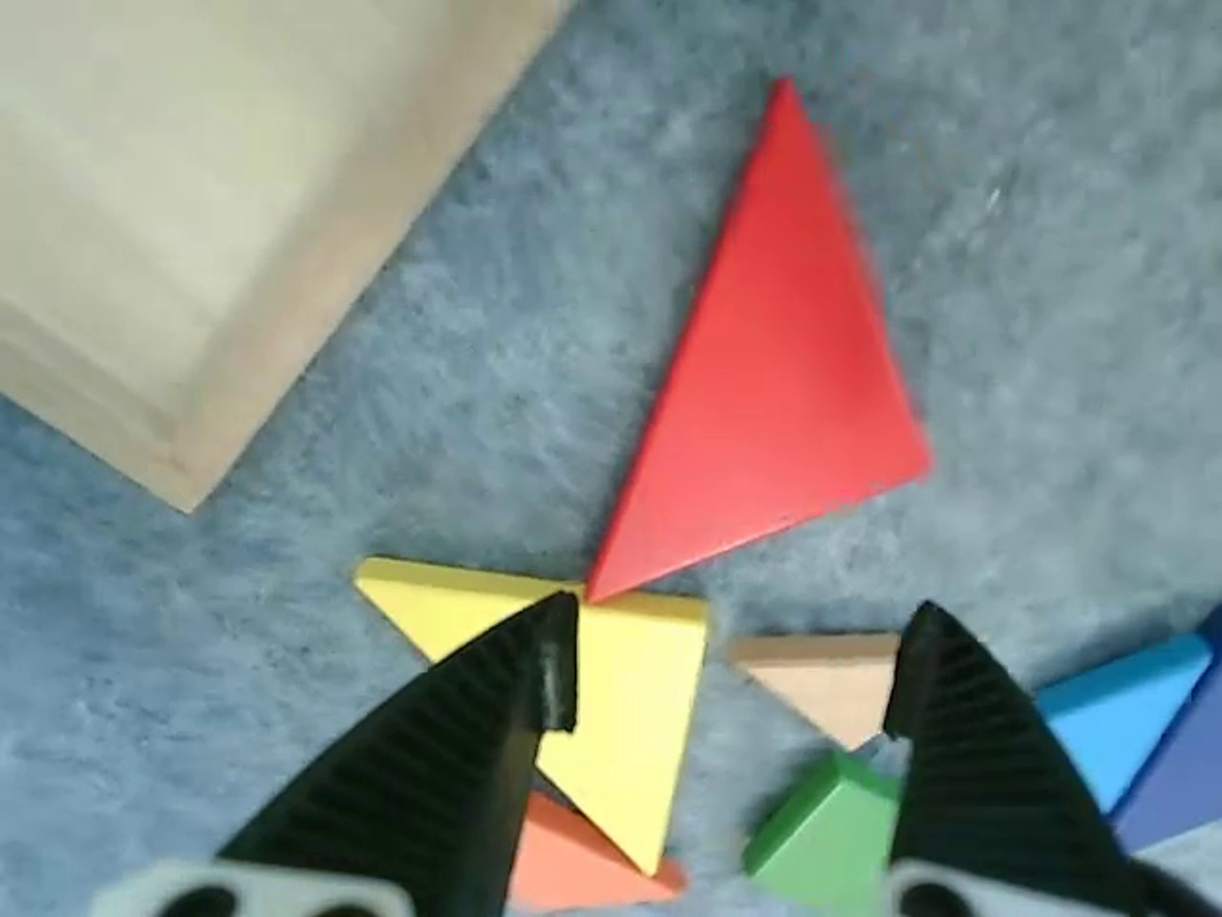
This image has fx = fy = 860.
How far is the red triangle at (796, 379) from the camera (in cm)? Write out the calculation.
Real size: about 4.3 cm
Opposite edges: (685, 337), (917, 425)
Size in the image = sqrt((917 - 685)^2 + (425 - 337)^2) = 248 px
Distance from the camera = focal length * real size / size in the image = 860 * 4.3 / 248 = 14.9 cm
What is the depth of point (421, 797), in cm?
8.6
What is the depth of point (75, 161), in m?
0.14
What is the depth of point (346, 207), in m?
0.14
